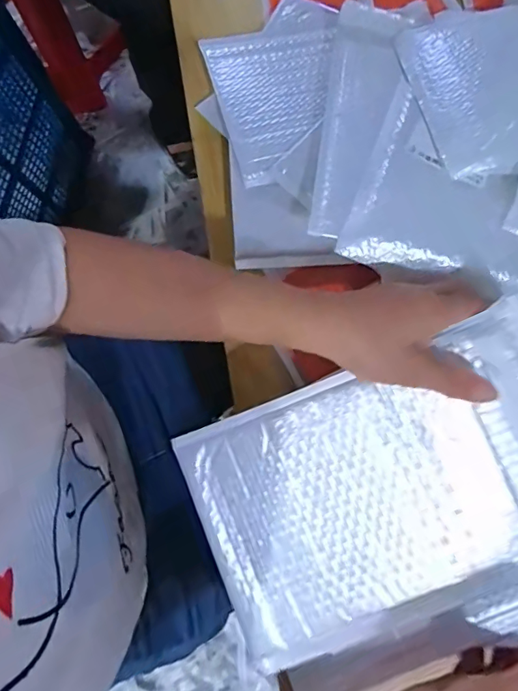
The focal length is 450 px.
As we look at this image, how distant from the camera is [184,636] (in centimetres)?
56.2

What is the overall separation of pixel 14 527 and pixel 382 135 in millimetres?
394

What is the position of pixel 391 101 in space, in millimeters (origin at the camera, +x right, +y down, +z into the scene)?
(127, -234, 391)

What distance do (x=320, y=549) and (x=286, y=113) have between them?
377mm

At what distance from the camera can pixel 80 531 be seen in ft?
1.065

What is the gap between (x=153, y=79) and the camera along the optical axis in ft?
3.375

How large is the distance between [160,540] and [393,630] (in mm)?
236

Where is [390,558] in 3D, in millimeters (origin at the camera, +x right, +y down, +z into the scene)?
(95, 145, 384)

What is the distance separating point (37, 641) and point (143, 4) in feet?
3.532

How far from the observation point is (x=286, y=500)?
384 millimetres

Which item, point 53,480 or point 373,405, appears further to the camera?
point 373,405

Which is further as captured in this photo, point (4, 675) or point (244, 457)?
point (244, 457)

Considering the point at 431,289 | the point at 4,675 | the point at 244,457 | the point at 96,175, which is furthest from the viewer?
the point at 96,175

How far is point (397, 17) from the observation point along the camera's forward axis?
403 millimetres

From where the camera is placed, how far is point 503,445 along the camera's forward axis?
0.360m

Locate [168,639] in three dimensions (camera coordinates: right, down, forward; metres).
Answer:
(-0.097, 0.288, 0.554)

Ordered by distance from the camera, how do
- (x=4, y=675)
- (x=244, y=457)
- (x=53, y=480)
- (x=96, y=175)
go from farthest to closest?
1. (x=96, y=175)
2. (x=244, y=457)
3. (x=53, y=480)
4. (x=4, y=675)

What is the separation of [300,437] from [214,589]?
0.267m

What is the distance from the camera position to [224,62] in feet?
1.345

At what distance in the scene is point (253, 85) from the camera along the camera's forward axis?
0.410 meters

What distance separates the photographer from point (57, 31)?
2.964 feet

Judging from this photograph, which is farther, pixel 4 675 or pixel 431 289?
pixel 431 289

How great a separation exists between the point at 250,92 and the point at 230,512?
37.7cm
